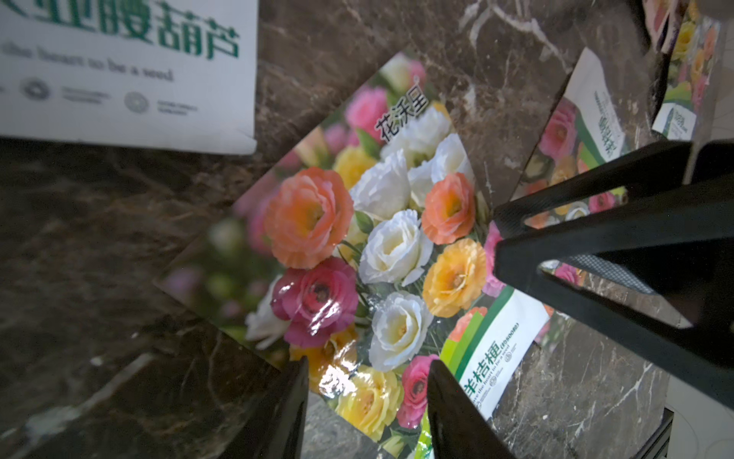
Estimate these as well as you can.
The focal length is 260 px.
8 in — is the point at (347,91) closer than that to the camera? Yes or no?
yes
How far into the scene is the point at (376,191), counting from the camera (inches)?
~4.0 in
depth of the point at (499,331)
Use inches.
~6.0 in
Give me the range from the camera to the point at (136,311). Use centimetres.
~7.2 cm
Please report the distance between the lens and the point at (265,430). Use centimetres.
~6.4 cm
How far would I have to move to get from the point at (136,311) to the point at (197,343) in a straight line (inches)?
~0.7 in
